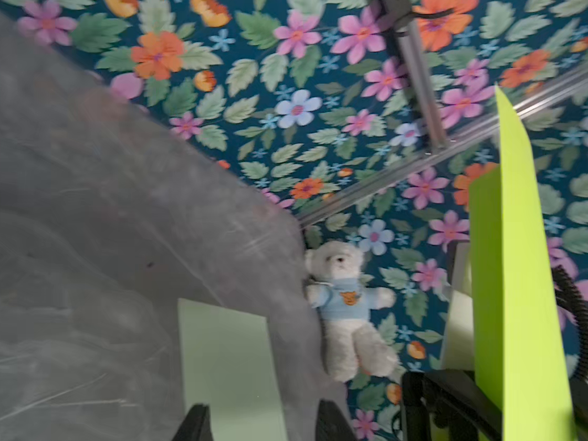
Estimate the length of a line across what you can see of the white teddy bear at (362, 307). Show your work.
Physical span ≈ 18.5 cm
Edge pixels: (320, 313), (393, 304)
Span in the image = √((393 − 320)² + (313 − 304)²) = 74 px
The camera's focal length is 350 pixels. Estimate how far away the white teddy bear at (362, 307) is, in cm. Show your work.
Depth = focal length × physical span / span in the image = 350 × 18.5 / 74 = 87.5 cm
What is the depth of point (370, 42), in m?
0.585
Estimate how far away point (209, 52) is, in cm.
53.8
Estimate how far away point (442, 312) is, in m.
0.794
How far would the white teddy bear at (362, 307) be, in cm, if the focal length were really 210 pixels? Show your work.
Depth = focal length × physical span / span in the image = 210 × 18.5 / 74 = 52.5 cm
